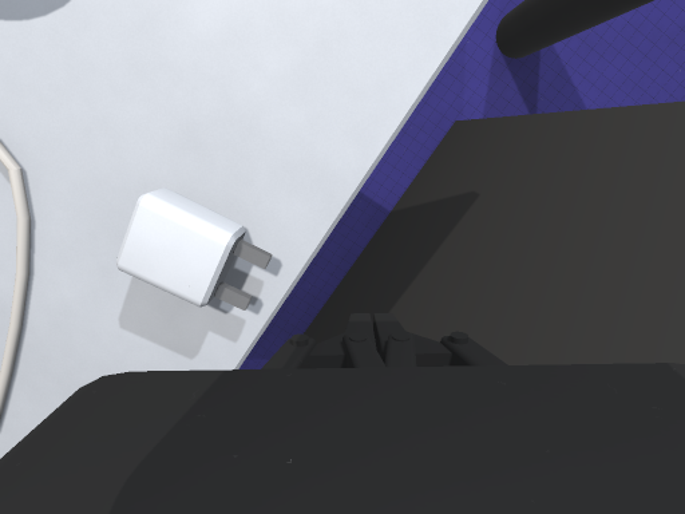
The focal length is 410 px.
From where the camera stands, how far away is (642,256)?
0.719 ft

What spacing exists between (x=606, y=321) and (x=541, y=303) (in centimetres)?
5.7

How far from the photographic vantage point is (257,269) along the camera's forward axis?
19.0 centimetres

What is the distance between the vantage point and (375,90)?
165mm

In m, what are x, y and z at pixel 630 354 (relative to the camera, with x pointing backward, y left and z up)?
(-0.193, -0.136, -0.046)

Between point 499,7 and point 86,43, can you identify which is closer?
point 86,43

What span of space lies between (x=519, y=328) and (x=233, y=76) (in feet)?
0.764

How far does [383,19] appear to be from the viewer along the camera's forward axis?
6.19 inches

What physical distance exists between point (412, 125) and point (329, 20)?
0.755 m

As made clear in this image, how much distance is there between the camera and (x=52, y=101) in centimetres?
17.0

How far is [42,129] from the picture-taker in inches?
6.84

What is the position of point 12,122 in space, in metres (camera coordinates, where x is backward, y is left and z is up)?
(-0.173, 0.140, 0.057)

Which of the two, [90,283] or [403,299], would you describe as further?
[403,299]

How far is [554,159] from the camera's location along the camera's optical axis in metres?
0.371

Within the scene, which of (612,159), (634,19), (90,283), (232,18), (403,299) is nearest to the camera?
(232,18)

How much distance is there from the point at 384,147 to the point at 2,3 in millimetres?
161

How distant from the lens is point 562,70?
2.726ft

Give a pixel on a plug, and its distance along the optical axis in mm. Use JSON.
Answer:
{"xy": [186, 249], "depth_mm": 163}
